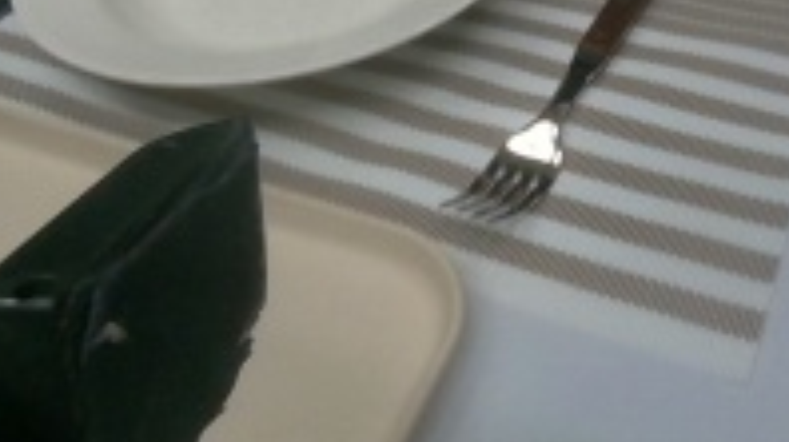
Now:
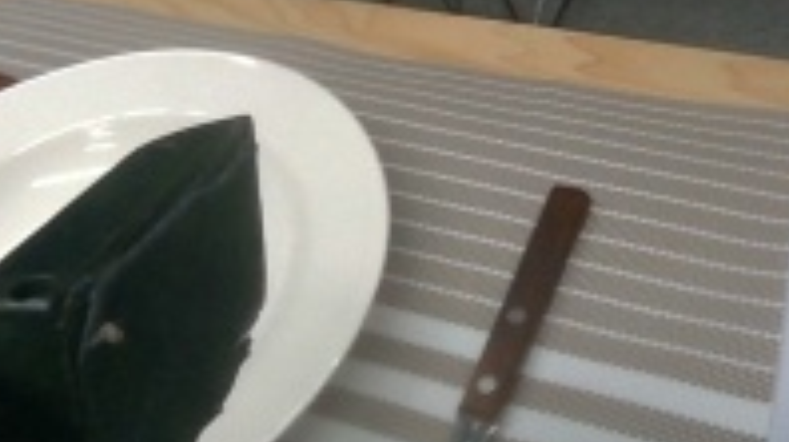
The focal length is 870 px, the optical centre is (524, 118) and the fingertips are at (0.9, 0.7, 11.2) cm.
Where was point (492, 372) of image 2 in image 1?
[603, 29]
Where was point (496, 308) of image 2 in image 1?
out of view
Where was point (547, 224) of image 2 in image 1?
out of view
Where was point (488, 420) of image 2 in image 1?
[599, 59]
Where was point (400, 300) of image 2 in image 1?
out of view
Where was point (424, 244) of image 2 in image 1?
out of view
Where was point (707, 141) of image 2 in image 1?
out of view
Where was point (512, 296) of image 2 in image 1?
out of view
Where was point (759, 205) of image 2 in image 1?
out of view
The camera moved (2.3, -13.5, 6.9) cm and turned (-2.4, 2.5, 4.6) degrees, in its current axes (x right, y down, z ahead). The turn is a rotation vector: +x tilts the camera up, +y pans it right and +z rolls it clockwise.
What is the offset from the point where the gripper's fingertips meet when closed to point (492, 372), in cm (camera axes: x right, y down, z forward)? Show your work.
Match in image 1: (603, 29)
Lens distortion: small
Corrected for the turn = (603, 29) rotated by (2.4, -2.5, -4.6) degrees = (556, -12)
Parallax in y = -12 - 372 = -384 px
Pixels from centre = -12 - 118 = -130 px
Depth = (focal length * move down - pixels from centre * move ahead) / parallax = (870 * (-13.5) - (-130) * 6.9) / (-384) = (-11745 - (-897)) / (-384) = -10848 / (-384) = 28.2 cm
Right of the camera = (x - centre x) * depth / focal length = (492 - 524) * 28.2 / 870 = -1.0 cm
Down from the camera = (y - centre y) * depth / focal length = (372 - 118) * 28.2 / 870 = 8.2 cm
Offset = (right, down, depth) - fingertips = (-1.0, 8.2, 28.2) - (0.9, 0.7, 11.2) = (-1.9, 7.5, 17.0) cm
If I closed now, would that point be between the fingertips? no
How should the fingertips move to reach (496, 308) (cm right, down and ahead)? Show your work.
Match in image 1: out of view, so can't triangulate
Depth ≈ 30.9 cm
Right of the camera = (x - centre x) * depth / focal length = (496 - 524) * 30.9 / 870 = -1.0 cm
Down from the camera = (y - centre y) * depth / focal length = (308 - 118) * 30.9 / 870 = 6.7 cm
Offset = (right, down, depth) - fingertips = (-1.0, 6.7, 30.9) - (0.9, 0.7, 11.2) = (-1.9, 6.0, 19.7) cm
If I closed now, would that point be between the fingertips? no
